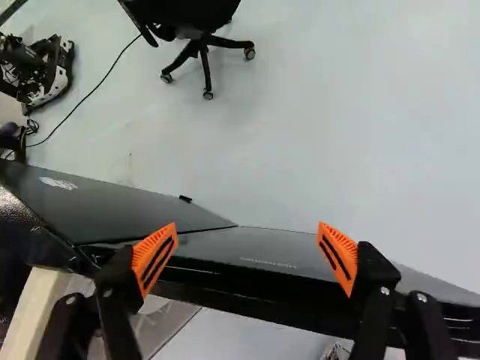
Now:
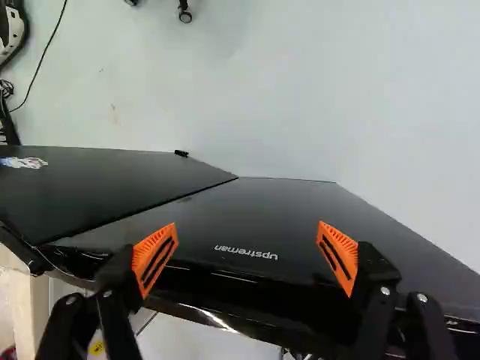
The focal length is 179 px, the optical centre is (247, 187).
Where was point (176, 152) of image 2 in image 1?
[181, 197]
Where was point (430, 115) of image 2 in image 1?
[407, 181]
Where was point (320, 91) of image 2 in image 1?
[313, 156]
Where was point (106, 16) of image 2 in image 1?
[142, 87]
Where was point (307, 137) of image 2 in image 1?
[302, 193]
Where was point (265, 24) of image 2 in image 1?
[268, 106]
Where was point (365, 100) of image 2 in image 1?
[350, 166]
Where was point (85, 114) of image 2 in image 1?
[100, 158]
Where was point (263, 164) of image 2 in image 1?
[262, 215]
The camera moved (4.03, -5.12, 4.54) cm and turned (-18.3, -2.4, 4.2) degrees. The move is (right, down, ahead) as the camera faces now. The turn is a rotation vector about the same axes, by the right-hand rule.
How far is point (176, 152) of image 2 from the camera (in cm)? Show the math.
Match in image 1: (181, 197)
Lens distortion: small
Without the rotation = (181, 197) rotated by (18.3, 2.4, -4.2) degrees = (186, 144)
Disparity in x = 186 - 176 = 10 px
Pixels from centre = 186 - 247 = -61 px
Depth = (focal length × move right - pixels from centre × move ahead) / disparity = (179 × 4.03 - (-61) × 4.54) / 10 = (721.37 - (-276.94)) / 10 = 998.31 / 10 = 99.8 cm
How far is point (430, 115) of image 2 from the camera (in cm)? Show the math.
Match in image 1: (407, 181)
Lens distortion: too large to triangulate
Depth by eye ≈ 70.4 cm
